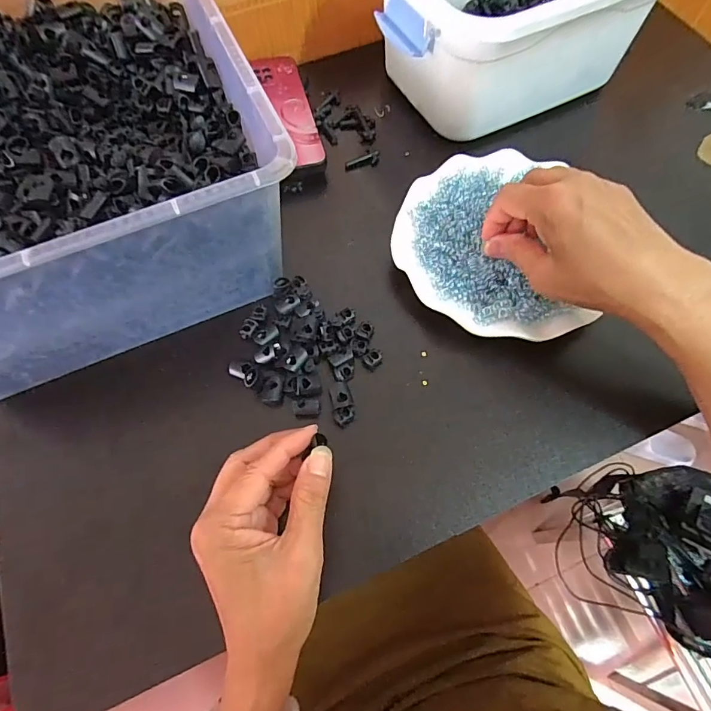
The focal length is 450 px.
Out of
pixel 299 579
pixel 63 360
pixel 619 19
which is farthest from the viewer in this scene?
pixel 619 19

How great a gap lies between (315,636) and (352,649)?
0.038 m

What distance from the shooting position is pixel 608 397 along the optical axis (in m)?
0.351

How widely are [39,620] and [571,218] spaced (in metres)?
0.416

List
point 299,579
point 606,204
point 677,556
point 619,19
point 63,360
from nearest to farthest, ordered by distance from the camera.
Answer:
point 299,579, point 606,204, point 63,360, point 619,19, point 677,556

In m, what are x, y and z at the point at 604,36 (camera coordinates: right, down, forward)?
(0.219, -0.281, 0.393)

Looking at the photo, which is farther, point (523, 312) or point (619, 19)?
point (619, 19)

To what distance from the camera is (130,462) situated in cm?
35.1

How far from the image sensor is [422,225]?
0.371 m

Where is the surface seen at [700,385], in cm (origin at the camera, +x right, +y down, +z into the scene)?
(21.8, 1.9, 28.2)

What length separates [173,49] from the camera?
1.140 feet

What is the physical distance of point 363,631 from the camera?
44.0 centimetres

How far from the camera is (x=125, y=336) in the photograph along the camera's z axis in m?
0.338

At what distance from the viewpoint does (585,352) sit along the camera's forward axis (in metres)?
0.364

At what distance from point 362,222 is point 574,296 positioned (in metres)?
0.202

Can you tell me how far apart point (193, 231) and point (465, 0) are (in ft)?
1.374

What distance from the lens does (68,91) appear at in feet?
1.125

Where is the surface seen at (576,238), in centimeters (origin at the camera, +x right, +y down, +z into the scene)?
(13.2, -7.0, 26.7)

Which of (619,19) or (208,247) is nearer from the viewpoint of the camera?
(208,247)

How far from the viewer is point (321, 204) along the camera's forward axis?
0.421 m

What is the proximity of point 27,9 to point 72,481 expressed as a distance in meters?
0.370

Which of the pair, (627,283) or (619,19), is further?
(619,19)

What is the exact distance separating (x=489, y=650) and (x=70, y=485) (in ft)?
1.340
